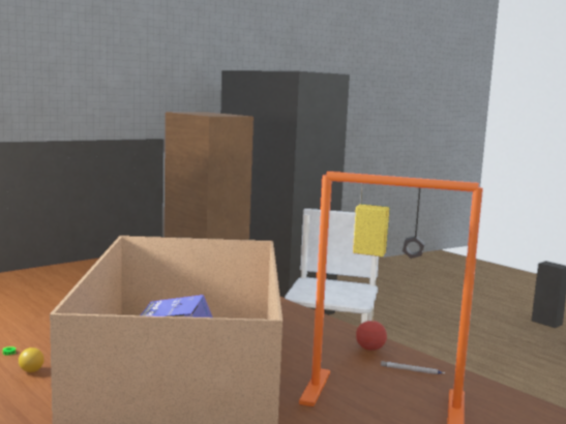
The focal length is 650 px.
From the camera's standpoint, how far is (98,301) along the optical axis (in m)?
1.463

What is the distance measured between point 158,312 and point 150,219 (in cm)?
111.9

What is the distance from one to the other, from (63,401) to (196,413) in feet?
0.766

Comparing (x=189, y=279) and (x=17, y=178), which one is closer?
(x=189, y=279)

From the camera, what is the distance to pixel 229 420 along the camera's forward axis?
1.169 metres

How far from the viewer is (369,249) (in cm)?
125.2

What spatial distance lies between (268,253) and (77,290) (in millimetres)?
584

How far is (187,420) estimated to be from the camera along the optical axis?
116.5cm

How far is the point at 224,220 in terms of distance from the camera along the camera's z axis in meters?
2.958

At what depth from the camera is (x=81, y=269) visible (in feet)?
7.097

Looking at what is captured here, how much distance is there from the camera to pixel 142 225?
2406 mm

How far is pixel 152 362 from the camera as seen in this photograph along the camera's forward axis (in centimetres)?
114.2

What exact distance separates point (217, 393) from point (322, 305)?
0.293m

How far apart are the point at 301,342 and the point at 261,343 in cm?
49.4

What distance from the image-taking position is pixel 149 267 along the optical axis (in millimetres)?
1720

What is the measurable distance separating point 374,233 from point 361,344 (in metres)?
0.436

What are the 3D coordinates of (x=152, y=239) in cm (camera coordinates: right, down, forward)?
(-34.1, 7.2, 170.6)

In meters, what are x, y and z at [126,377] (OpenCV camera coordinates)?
(-0.274, 0.292, 1.145)

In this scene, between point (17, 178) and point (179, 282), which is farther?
point (17, 178)

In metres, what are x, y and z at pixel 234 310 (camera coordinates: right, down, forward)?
(-0.130, 0.265, 1.753)
